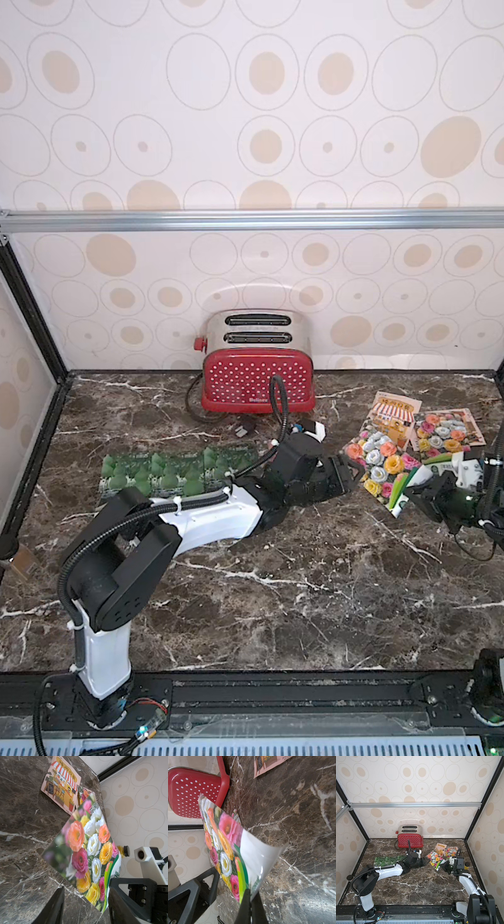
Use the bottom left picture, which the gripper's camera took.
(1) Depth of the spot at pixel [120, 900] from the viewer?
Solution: 7.4 centimetres
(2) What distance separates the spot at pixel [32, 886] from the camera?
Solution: 18.1 centimetres
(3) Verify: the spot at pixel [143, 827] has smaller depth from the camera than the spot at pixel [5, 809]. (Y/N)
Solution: N
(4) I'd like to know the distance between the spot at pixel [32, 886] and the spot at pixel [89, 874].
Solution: 12.6 centimetres
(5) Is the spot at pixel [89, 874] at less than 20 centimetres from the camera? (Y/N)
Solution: Y
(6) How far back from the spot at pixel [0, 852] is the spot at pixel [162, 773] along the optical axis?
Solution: 28.6 centimetres
